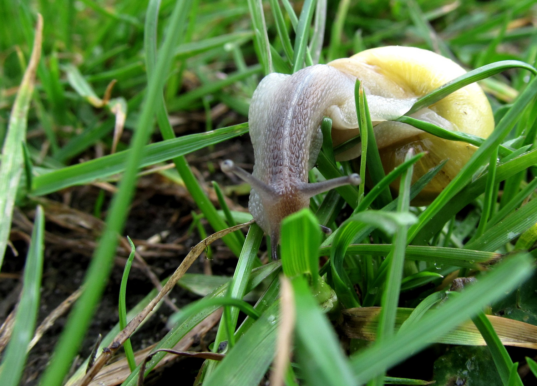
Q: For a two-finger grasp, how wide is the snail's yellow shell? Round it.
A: 2 centimeters wide.
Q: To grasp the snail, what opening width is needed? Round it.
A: I'd say 2 centimeters.
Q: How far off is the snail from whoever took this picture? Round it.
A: The camera is 7 centimeters from the snail.
